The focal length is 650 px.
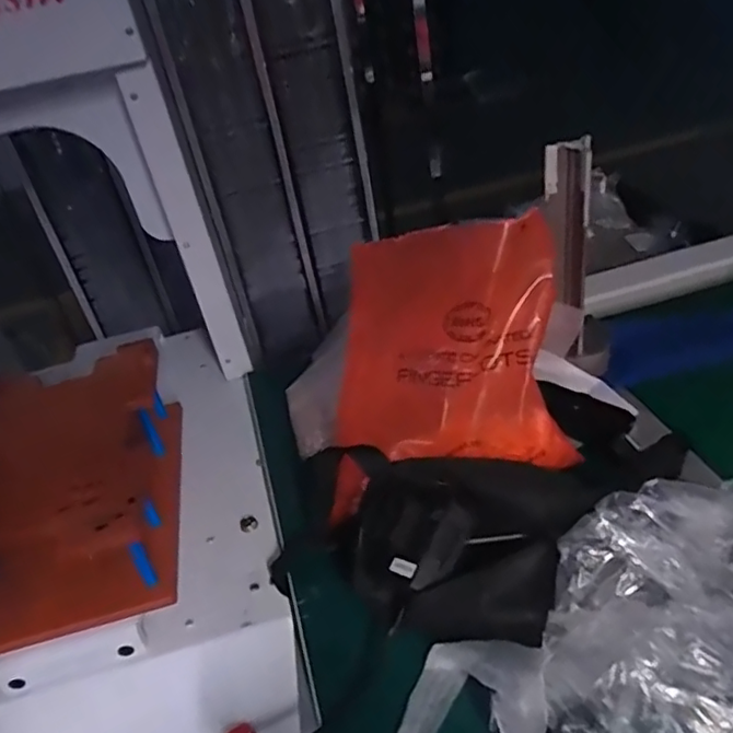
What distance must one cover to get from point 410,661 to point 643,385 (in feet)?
1.26

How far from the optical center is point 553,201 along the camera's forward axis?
60.8 cm

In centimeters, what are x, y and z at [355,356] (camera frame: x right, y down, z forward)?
(-1.1, -1.0, 64.0)

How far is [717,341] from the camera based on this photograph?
2.342 ft

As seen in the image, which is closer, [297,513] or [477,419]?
[477,419]

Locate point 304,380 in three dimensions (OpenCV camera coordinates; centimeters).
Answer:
(-7.0, 1.5, 73.9)

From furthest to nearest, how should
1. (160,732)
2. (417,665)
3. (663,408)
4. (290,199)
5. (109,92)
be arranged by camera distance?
(290,199) > (663,408) > (109,92) > (160,732) > (417,665)

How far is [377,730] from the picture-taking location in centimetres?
44.9

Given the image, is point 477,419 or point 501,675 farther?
point 477,419

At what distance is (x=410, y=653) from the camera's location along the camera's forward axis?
479 millimetres

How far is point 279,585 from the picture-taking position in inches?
22.54

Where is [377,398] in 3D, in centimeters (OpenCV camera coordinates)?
(1.1, 3.2, 64.6)

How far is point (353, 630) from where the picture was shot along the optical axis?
0.50 metres

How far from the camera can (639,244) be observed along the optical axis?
1.16 meters

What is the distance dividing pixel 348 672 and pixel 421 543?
0.356ft

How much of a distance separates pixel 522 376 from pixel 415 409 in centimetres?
11.9

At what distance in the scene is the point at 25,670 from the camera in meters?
0.53

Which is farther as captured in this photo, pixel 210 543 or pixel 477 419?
pixel 210 543

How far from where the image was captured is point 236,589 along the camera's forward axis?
1.918ft

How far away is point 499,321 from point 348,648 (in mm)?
284

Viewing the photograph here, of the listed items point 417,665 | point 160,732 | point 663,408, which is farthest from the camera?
point 663,408

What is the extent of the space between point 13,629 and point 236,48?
1.01 meters

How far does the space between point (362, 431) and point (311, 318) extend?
966mm
